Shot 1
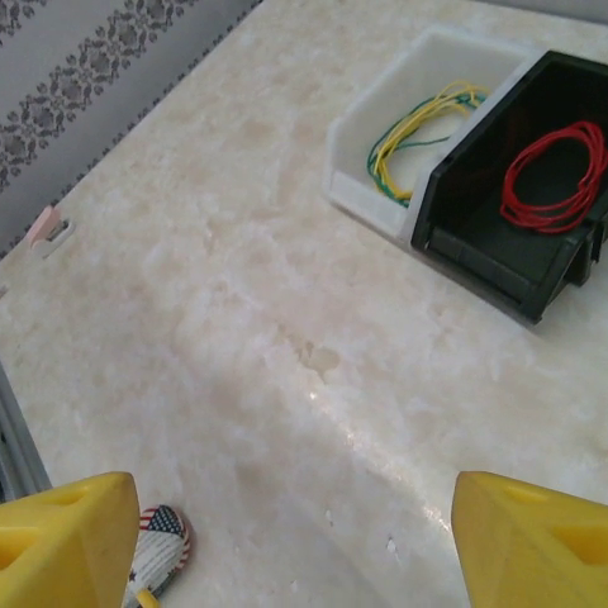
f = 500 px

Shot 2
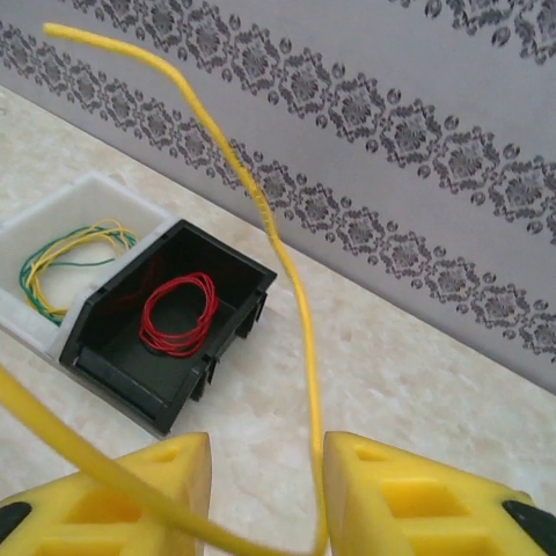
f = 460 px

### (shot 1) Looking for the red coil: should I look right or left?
right

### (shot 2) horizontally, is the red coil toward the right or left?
left

